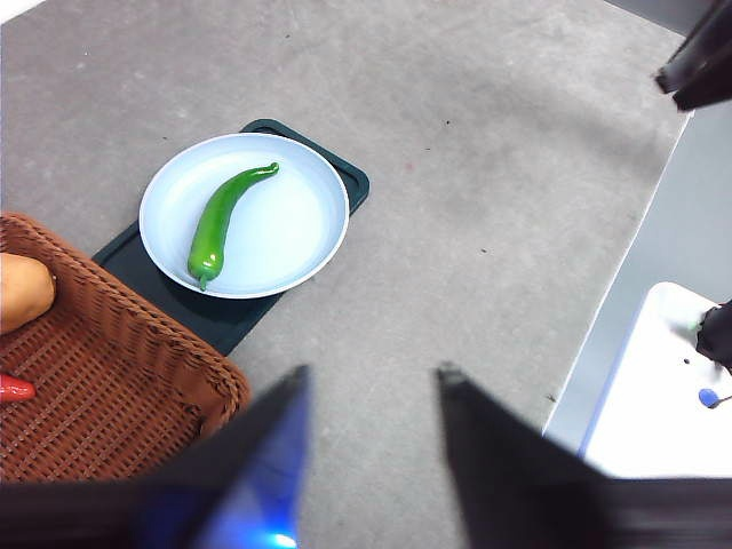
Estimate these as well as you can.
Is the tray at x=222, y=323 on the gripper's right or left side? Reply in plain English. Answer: Going by the photo, left.
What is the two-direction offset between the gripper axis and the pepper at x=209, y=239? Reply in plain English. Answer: Shift 15 centimetres left and 7 centimetres down.
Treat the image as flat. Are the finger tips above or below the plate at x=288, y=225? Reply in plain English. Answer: The finger tips appear below the plate at x=288, y=225 in the image.
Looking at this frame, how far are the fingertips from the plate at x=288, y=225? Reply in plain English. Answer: Looks like 42 centimetres.
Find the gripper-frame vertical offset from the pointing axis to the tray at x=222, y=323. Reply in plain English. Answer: Go 14 centimetres down.
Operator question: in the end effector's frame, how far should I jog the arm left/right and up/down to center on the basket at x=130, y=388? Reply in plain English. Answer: You'd move 20 centimetres left and 17 centimetres down.
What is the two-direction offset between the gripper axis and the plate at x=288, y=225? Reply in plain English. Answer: You'd move 9 centimetres left and 7 centimetres down.
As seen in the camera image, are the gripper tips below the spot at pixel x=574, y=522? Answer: No.
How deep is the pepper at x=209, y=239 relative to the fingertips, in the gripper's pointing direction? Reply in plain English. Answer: 35 centimetres in the pointing direction.
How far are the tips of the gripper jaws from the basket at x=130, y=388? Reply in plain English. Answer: I estimate 37 centimetres.
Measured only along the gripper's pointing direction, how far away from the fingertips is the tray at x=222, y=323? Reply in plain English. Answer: 32 centimetres in the pointing direction.
